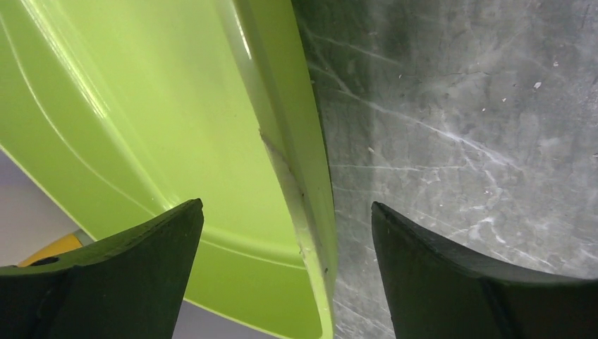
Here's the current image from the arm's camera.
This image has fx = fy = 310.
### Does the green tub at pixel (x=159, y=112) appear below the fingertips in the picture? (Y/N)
N

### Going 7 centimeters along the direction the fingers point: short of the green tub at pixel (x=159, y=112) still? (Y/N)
Y

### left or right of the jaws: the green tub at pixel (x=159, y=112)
Left

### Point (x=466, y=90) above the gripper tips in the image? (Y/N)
Y

